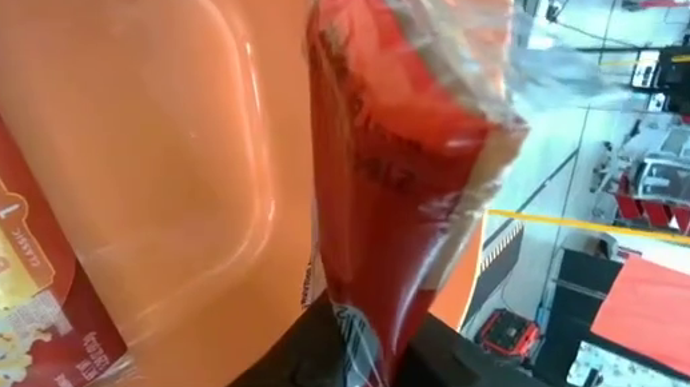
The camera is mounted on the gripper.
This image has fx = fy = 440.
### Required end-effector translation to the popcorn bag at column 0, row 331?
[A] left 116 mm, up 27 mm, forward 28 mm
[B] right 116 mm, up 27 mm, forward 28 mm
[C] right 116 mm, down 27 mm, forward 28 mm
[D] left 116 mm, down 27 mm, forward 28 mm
[D]

